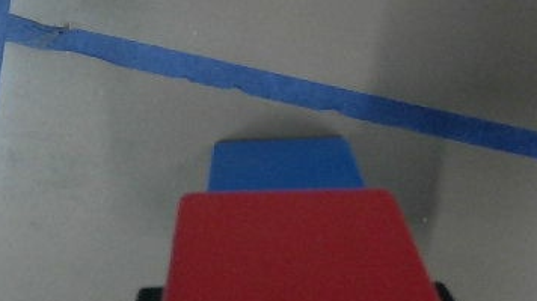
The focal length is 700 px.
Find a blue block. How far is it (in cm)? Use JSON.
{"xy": [270, 164], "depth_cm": 23.1}
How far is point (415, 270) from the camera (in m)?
0.134
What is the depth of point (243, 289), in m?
0.129
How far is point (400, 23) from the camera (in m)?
0.240
